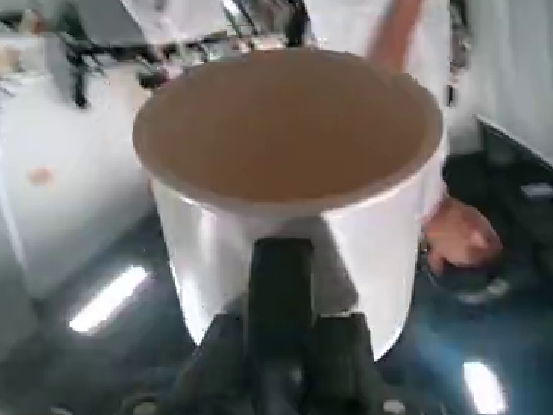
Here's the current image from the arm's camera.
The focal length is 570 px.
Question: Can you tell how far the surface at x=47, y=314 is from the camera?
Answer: About 6230mm.

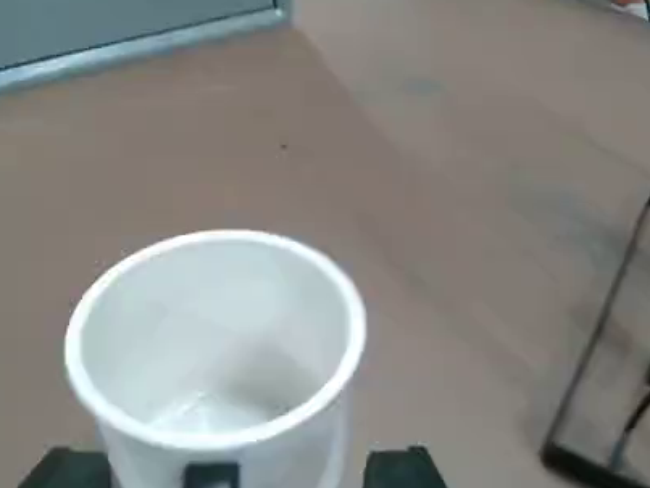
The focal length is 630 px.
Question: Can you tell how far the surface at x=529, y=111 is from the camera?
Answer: About 512mm.

